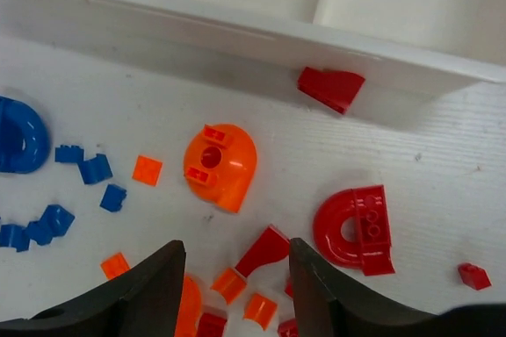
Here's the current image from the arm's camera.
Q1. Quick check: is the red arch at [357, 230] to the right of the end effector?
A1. Yep

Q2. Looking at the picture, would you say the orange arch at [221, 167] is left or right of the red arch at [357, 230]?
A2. Left

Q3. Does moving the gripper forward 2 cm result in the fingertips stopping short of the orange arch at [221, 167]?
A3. Yep

